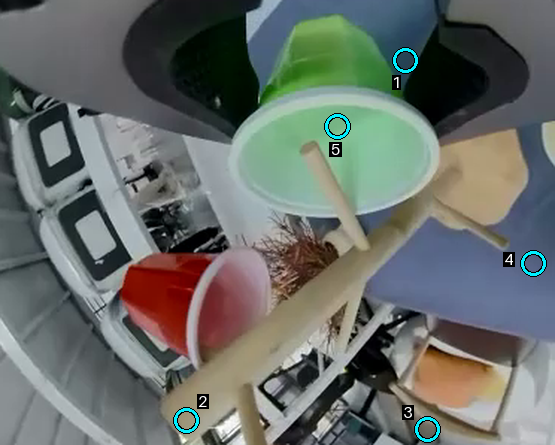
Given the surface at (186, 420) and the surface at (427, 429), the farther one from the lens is the surface at (427, 429).
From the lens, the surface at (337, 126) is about 4.1 inches away.
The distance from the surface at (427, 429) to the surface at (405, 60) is 130.1 inches.
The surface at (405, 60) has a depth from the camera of 8.7 inches.
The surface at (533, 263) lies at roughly 6.5 inches from the camera.
